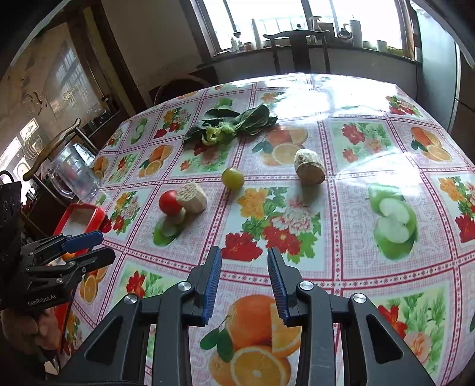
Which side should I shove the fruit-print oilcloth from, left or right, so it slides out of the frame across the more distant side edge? right
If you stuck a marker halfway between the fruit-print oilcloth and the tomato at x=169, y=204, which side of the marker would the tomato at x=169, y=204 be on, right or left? left
